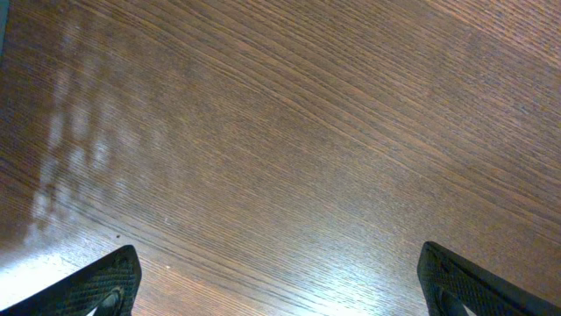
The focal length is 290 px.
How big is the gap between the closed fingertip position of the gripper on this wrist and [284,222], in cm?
14.4

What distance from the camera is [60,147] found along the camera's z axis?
236 millimetres

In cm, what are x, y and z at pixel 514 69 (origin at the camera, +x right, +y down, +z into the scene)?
(16.4, -6.2, 19.7)

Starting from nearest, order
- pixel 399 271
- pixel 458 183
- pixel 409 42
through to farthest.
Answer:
1. pixel 409 42
2. pixel 458 183
3. pixel 399 271

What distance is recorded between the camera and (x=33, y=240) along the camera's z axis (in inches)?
10.27

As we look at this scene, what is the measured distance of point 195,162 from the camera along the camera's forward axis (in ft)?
0.76

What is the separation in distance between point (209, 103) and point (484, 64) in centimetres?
19.9

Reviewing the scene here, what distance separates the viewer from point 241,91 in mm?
214

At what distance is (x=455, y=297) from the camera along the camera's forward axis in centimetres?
7.6

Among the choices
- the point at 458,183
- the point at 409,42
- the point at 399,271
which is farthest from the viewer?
the point at 399,271

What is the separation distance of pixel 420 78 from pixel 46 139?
299mm

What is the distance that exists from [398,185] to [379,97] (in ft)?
0.23

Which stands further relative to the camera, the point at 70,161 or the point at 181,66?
the point at 70,161

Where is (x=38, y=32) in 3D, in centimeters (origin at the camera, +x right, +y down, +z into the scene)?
(-18.4, -9.5, 21.4)

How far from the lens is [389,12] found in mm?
194

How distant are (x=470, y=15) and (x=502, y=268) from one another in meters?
0.20

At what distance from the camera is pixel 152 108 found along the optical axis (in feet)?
0.73

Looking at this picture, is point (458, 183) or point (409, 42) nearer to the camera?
point (409, 42)

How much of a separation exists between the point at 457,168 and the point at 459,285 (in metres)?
0.17

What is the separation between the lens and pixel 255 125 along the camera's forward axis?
0.22 meters

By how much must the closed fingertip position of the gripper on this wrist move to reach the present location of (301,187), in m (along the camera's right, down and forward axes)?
(0.017, -0.011, 0.134)

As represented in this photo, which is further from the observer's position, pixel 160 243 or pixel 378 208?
pixel 160 243

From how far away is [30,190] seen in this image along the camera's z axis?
0.25 m

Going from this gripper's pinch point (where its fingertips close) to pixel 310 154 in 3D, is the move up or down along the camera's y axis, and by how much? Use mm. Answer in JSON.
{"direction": "up", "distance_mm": 37}

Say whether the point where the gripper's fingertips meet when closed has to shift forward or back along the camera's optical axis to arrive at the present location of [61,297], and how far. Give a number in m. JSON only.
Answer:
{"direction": "back", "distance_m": 0.033}

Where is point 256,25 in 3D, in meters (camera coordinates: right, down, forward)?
(-0.018, -0.094, 0.202)

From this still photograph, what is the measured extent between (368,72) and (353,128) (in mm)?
41
